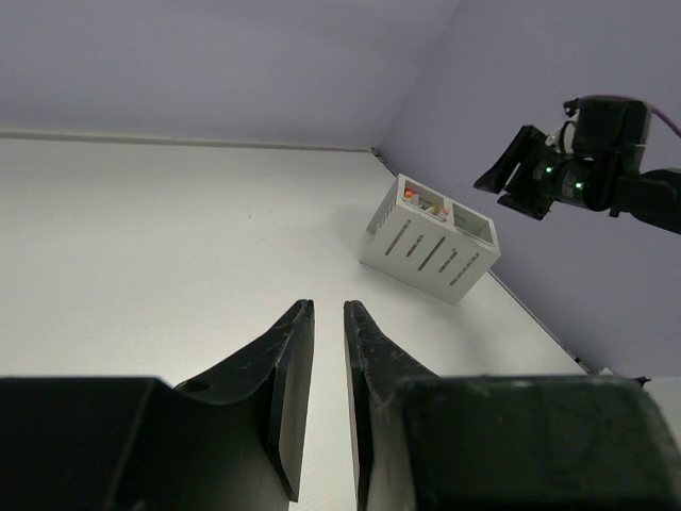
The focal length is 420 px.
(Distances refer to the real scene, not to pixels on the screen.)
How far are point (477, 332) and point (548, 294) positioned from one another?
248 millimetres

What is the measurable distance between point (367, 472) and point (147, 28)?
710 millimetres

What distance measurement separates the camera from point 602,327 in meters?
0.782

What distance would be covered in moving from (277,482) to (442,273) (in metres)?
0.637

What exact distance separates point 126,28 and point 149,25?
0.033 m

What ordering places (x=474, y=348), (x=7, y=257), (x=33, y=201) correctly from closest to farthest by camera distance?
1. (x=7, y=257)
2. (x=33, y=201)
3. (x=474, y=348)

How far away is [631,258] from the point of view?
730mm

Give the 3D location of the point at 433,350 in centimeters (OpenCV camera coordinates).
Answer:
(13.5, 13.3, 62.1)

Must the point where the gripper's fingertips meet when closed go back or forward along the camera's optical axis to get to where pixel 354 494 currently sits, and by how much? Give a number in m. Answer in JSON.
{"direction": "forward", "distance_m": 0.266}

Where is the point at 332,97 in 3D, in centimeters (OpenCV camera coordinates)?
(-2.4, -35.4, 89.7)

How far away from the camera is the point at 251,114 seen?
80.9cm

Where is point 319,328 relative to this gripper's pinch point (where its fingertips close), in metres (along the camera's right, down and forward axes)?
(-0.026, 0.073, 0.406)

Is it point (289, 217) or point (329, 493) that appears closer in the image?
point (329, 493)

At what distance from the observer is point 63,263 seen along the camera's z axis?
462 mm

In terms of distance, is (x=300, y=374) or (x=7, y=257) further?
(x=7, y=257)

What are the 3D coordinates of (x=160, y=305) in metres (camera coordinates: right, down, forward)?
(-0.211, 0.050, 0.477)

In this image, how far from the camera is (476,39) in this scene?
0.871m

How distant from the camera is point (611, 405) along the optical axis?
0.033 metres

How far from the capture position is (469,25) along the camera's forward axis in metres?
0.877

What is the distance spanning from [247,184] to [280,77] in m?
0.228

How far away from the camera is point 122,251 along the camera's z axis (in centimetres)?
50.7

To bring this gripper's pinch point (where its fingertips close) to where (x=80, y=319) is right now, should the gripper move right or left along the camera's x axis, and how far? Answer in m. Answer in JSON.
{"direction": "left", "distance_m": 0.265}

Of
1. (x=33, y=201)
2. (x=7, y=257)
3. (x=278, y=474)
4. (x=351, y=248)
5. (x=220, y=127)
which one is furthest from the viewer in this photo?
(x=220, y=127)

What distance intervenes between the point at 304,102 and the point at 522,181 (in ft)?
1.695

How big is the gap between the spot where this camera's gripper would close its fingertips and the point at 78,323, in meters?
0.382

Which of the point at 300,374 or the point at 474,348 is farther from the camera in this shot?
the point at 474,348

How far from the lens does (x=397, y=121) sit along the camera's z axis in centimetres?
106.3
